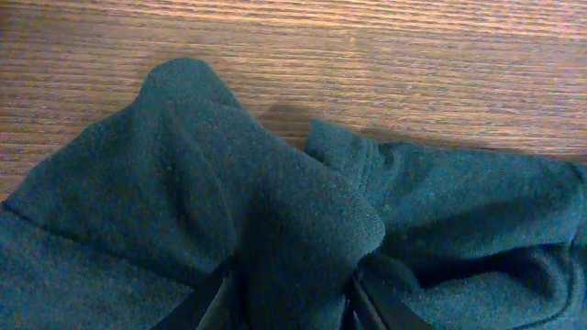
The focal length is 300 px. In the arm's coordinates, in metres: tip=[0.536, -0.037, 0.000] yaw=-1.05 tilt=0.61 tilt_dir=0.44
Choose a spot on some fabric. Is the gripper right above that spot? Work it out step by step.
Fabric: pixel (176, 191)
Spot straight below the gripper: (292, 271)
Error right in the image ≈ -0.039 m
Error up in the image ≈ 0.025 m
Image right, in the arm's axes = (cos(yaw), sin(yaw)) = (cos(-1.05), sin(-1.05)) = (0.498, -0.867)
Image up, in the arm's axes = (-sin(yaw), cos(yaw)) = (0.867, 0.498)
Move = error right · image right + error up · image up = -0.039 · (0.498, -0.867) + 0.025 · (0.867, 0.498) = (0.002, 0.046) m
Target = tip + move = (0.536, -0.037) + (0.002, 0.046) = (0.538, 0.009) m
Length of the move = √(0.002² + 0.046²) = 0.046 m
Lined up (within 0.02 m)? 0.046 ≥ 0.02, so no
